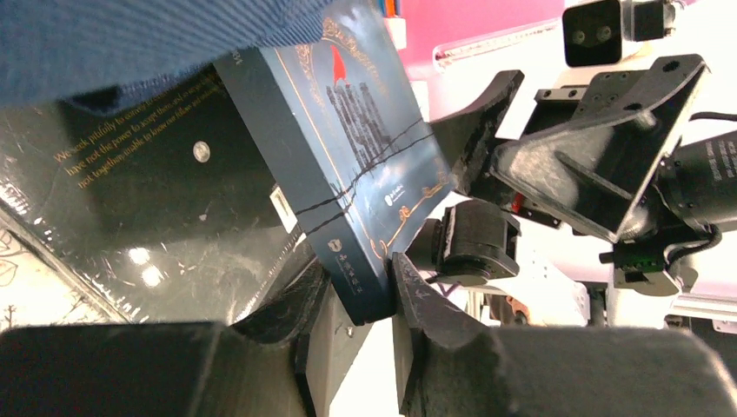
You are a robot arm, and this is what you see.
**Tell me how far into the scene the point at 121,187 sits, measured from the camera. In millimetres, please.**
The camera is 144 mm from the point at 121,187.

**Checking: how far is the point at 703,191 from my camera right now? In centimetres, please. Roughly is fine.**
Depth: 24 cm.

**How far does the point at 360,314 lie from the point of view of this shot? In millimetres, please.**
Roughly 122 mm.

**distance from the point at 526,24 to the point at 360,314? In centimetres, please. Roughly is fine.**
Close to 38 cm.

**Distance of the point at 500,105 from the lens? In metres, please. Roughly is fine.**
I'd say 0.27 m.

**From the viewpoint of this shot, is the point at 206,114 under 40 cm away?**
Yes

